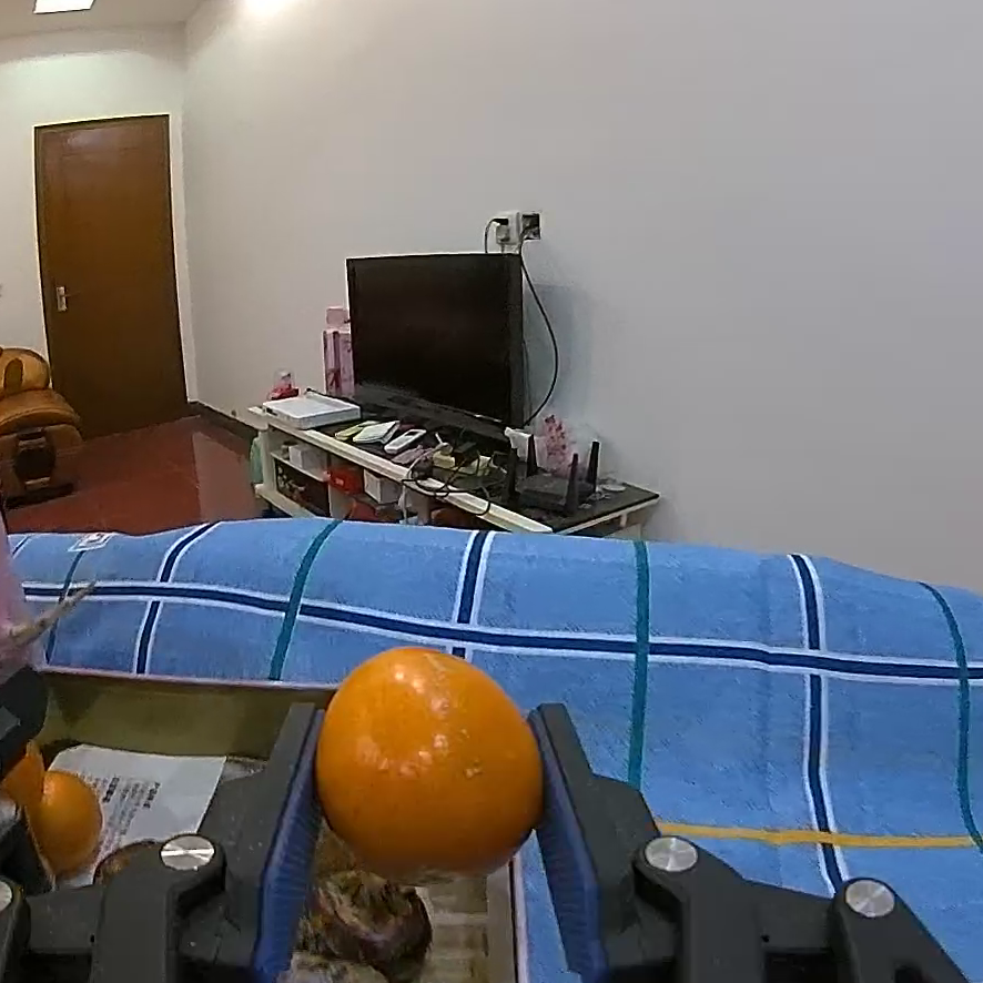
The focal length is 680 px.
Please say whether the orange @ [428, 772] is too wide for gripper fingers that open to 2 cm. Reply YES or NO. YES
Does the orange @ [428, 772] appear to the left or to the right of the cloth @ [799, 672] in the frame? left
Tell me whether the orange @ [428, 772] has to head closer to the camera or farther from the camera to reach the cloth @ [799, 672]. farther
